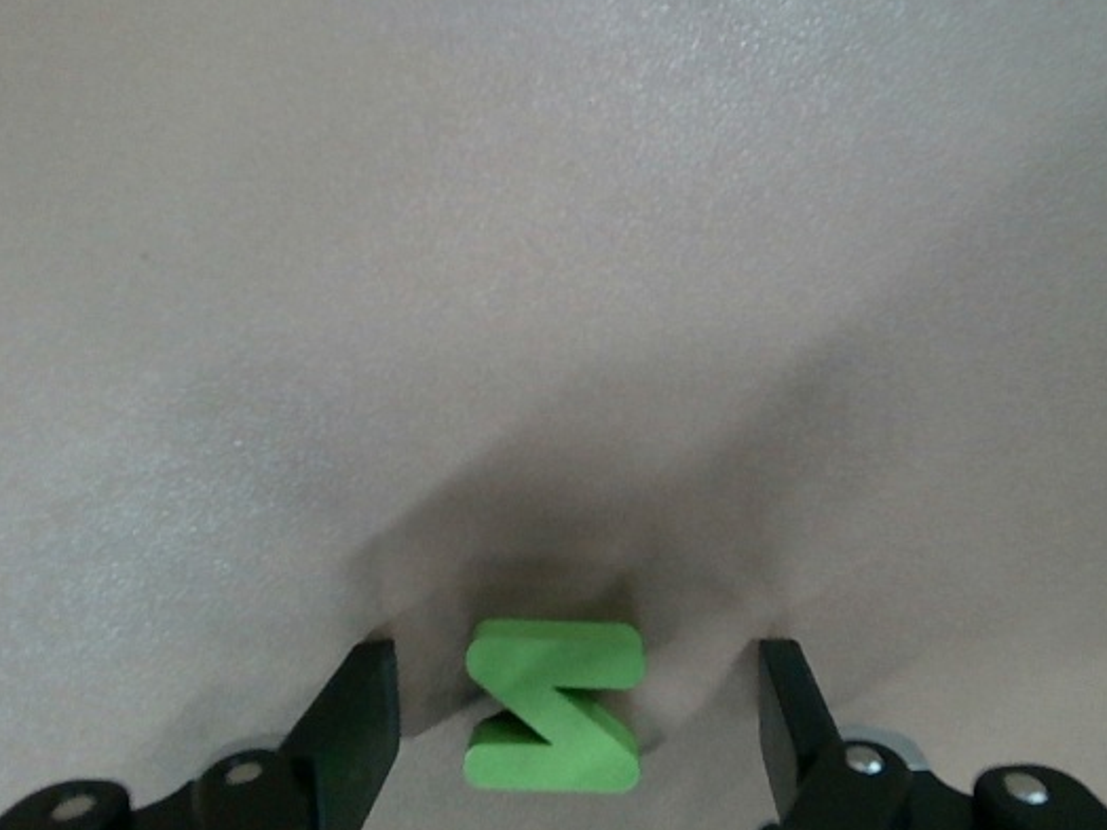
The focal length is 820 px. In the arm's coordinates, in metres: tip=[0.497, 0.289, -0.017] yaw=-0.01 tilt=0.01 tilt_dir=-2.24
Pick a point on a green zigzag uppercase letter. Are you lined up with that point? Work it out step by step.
Green zigzag uppercase letter: at (556, 708)
Where the gripper would land: (576, 672)
Error right in the picture ≈ -0.002 m
Error up in the picture ≈ 0.003 m
Picture right, in the arm's axes = (cos(yaw), sin(yaw)) = (cos(-0.01), sin(-0.01)) = (1.000, -0.010)
Picture up, in the arm's axes = (-sin(yaw), cos(yaw)) = (0.010, 1.000)
Move = error right · picture right + error up · picture up = -0.002 · (1.000, -0.010) + 0.003 · (0.010, 1.000) = (-0.002, 0.003) m
Goal = tip + move = (0.497, 0.289) + (-0.002, 0.003) = (0.495, 0.292) m
Distance to move = √((-0.002)² + 0.003²) = 0.004 m
Lined up (within 0.02 m)? 0.004 < 0.02, so yes
